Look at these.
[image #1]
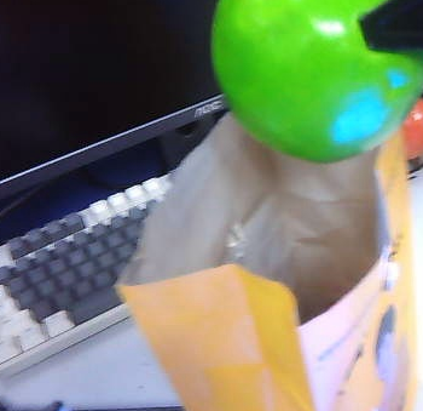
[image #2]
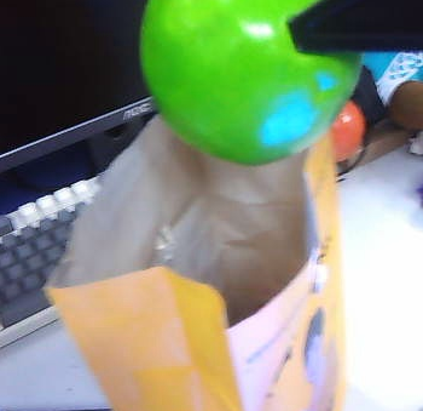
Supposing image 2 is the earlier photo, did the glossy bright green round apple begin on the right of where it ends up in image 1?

No

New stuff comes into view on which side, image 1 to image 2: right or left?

Right

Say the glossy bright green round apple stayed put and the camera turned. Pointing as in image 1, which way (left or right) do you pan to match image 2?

Right

